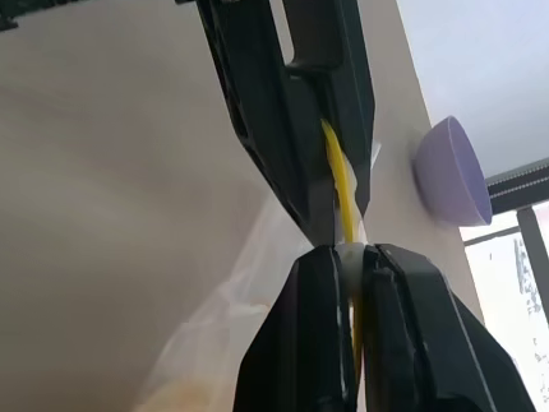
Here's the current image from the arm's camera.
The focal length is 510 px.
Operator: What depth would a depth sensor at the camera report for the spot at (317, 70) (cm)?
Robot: 13.3 cm, roughly.
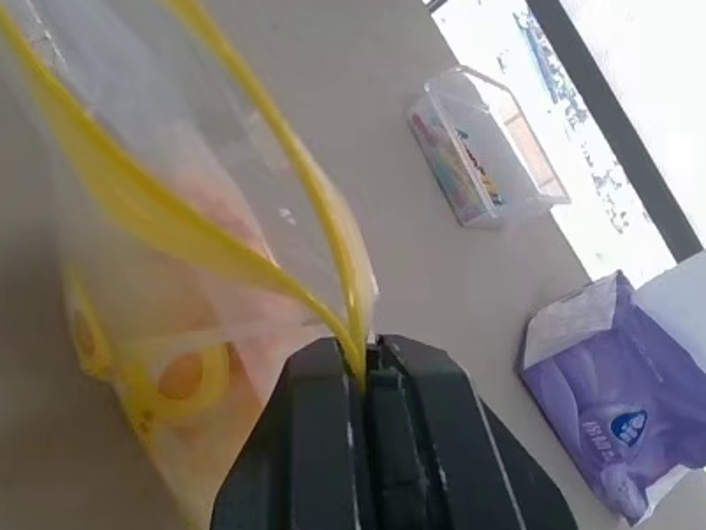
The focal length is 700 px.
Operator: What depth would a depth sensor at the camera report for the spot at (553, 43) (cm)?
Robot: 84.9 cm, roughly.
